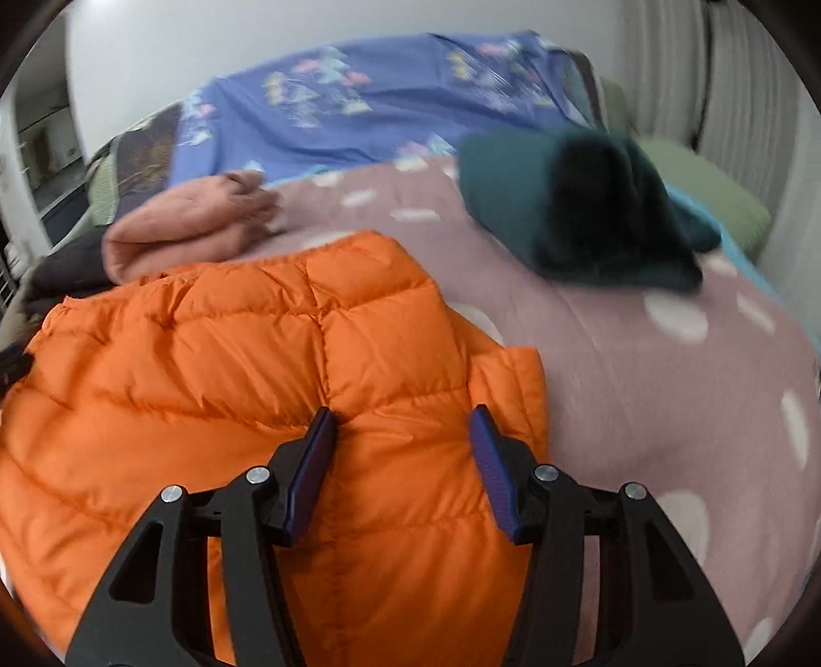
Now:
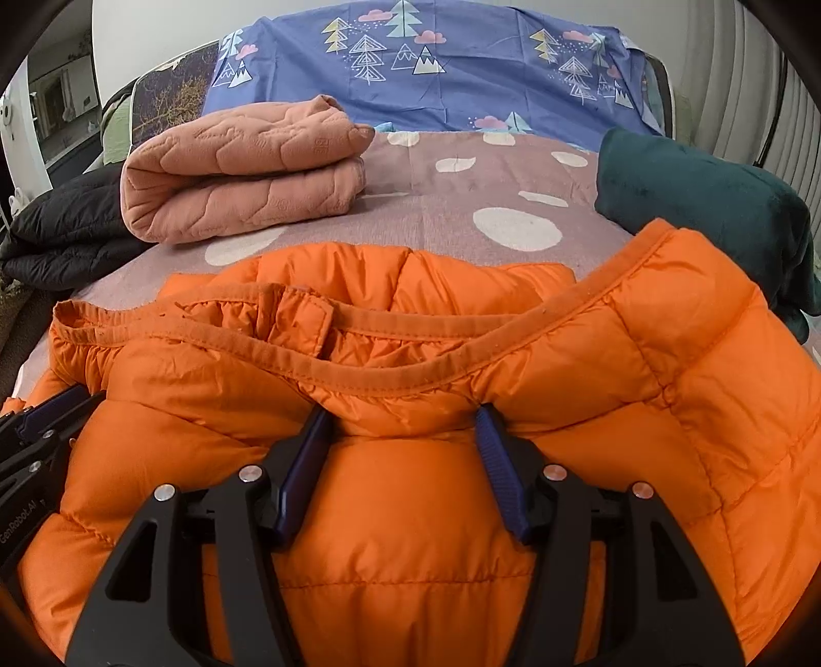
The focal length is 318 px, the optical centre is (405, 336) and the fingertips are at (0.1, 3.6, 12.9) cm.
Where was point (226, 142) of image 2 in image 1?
[160, 222]
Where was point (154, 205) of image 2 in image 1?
[124, 263]
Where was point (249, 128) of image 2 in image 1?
[172, 211]
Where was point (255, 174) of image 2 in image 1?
[180, 238]
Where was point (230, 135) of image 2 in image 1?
[161, 217]
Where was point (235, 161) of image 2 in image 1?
[166, 233]
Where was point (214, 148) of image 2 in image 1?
[153, 226]
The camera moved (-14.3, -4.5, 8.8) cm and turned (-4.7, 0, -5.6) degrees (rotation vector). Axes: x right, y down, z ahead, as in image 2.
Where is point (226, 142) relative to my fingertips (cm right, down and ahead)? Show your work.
In image 1: (160, 222)
Lens distortion: too large to triangulate
Depth by eye ≈ 17.0 cm
Right of the camera ≈ -12.9 cm
Down from the camera ≈ -13.9 cm
Offset = (right, down, depth) − fingertips = (-12.9, -13.9, 17.0) − (0.1, 3.6, 12.9) = (-13.0, -17.5, 4.1) cm
Would closing now pinch that exact spot? no
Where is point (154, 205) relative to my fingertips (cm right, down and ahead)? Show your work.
In image 1: (124, 263)
Lens distortion: too large to triangulate
Depth by eye ≈ 17.6 cm
Right of the camera ≈ -19.9 cm
Down from the camera ≈ -10.4 cm
Offset = (right, down, depth) − fingertips = (-19.9, -10.4, 17.6) − (0.1, 3.6, 12.9) = (-20.0, -14.0, 4.7) cm
Would closing now pinch that exact spot? no
